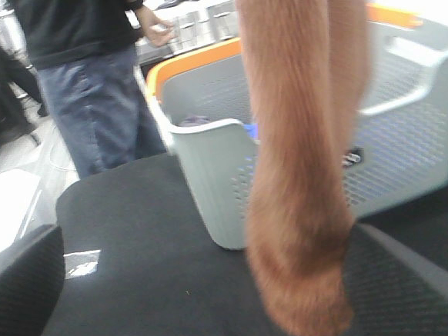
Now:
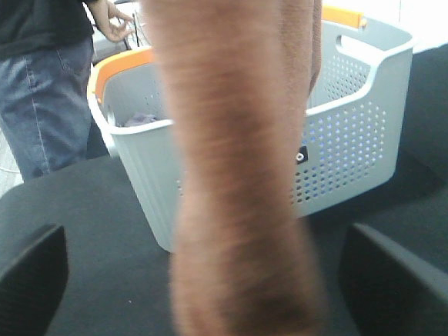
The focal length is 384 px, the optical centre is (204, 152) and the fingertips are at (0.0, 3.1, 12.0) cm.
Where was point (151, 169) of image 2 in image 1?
[208, 166]
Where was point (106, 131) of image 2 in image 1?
[166, 129]
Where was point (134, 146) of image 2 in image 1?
[193, 144]
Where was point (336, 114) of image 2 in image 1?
[391, 115]
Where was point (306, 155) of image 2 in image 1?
[362, 157]
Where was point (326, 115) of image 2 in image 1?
[381, 116]
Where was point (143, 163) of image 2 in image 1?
[201, 160]
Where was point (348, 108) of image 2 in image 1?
[403, 109]
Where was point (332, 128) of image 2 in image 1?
[387, 130]
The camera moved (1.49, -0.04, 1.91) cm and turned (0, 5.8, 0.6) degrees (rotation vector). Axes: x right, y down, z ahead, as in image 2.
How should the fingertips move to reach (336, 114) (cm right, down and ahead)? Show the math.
Match in image 1: (391, 115)
Lens distortion: small, but the point shifts too little to triangulate reliably
Depth ≈ 34.2 cm
Right of the camera = (x - centre x) · depth / focal length = (336 - 204) · 34.2 / 384 = 11.8 cm
Down from the camera = (y - centre y) · depth / focal length = (114 - 152) · 34.2 / 384 = -3.4 cm
From the fingertips = (right, down, depth) - fingertips = (11.8, -3.4, 34.2) - (0.0, 3.1, 12.0) = (11.8, -6.5, 22.2) cm
If I closed now, would that point be between the fingertips? no
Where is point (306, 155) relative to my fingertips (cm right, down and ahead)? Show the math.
Match in image 1: (362, 157)
Lens distortion: small, but the point shifts too little to triangulate reliably
Depth ≈ 35.9 cm
Right of the camera = (x - centre x) · depth / focal length = (306 - 204) · 35.9 / 384 = 9.5 cm
Down from the camera = (y - centre y) · depth / focal length = (155 - 152) · 35.9 / 384 = 0.3 cm
From the fingertips = (right, down, depth) - fingertips = (9.5, 0.3, 35.9) - (0.0, 3.1, 12.0) = (9.5, -2.8, 23.9) cm
If I closed now, would that point be between the fingertips? no
